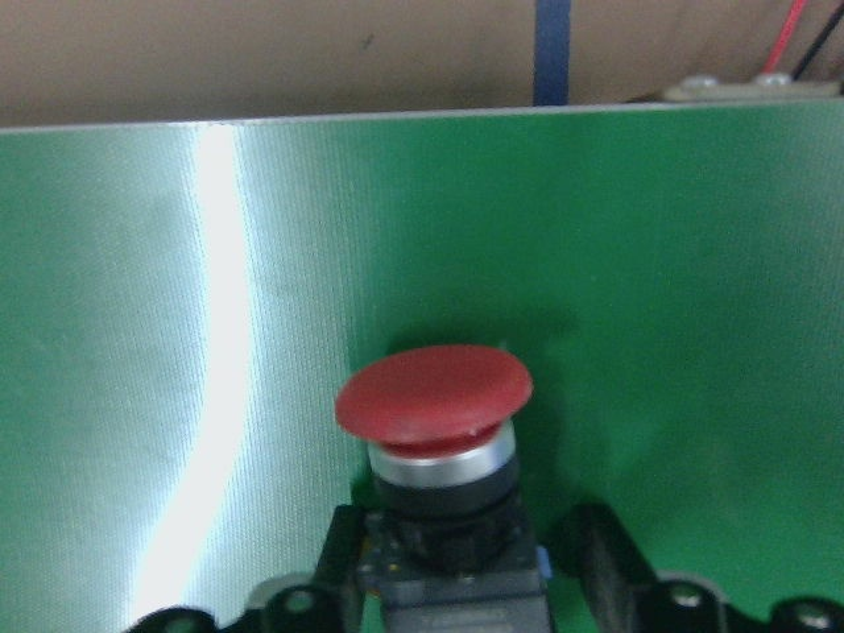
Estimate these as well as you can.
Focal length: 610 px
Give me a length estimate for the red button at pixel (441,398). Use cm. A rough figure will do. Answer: 4 cm
